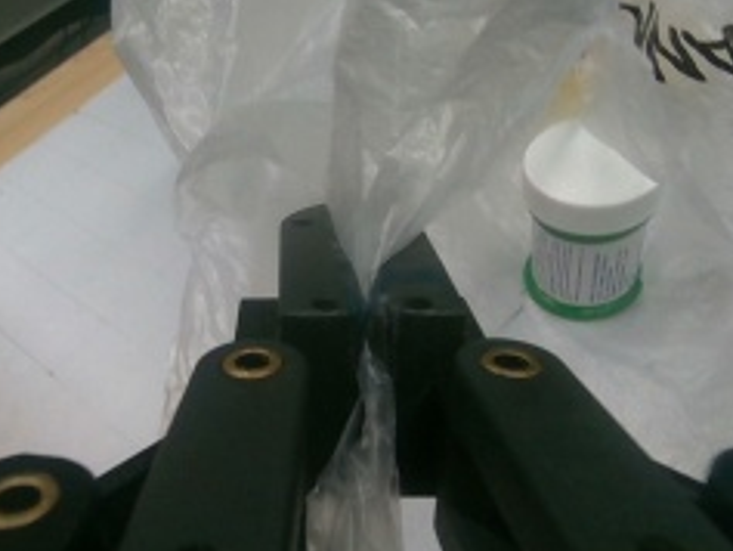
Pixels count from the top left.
1. How much distance separates the camera from the spot at pixel (x=428, y=475)?
9.1 cm.
2. So which is further, the spot at pixel (x=122, y=503) or the spot at pixel (x=78, y=13)?
The spot at pixel (x=78, y=13).
3. Find the depth of the spot at pixel (x=221, y=438).
6.5 cm.
4. For this image, is the spot at pixel (x=552, y=246) less than 10 cm away from the camera? True or false?
False.
5. i need the depth for the spot at pixel (x=360, y=394)
8.9 cm.
6. Depth estimate for the spot at pixel (x=273, y=342), please.
8.3 cm.
